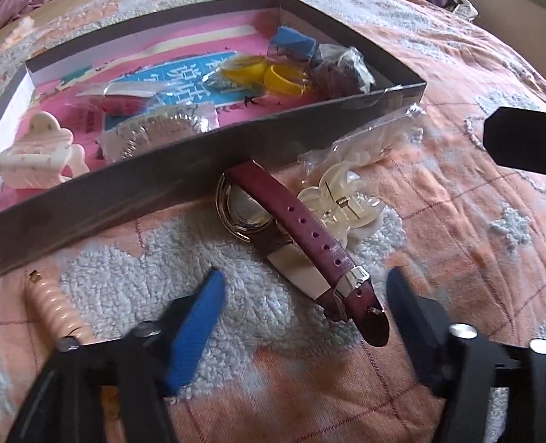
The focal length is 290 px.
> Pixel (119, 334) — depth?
Estimated at 11.0 cm.
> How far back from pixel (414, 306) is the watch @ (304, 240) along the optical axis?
by 2.2 cm
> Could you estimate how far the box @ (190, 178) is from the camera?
Depth: 13.4 cm.
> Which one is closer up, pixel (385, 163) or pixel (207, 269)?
It's pixel (207, 269).
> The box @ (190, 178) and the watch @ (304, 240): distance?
roughly 6.3 cm
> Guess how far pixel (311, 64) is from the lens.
Looks like 18.2 cm.
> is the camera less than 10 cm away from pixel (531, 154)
Yes
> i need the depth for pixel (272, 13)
Maybe 27.1 cm.
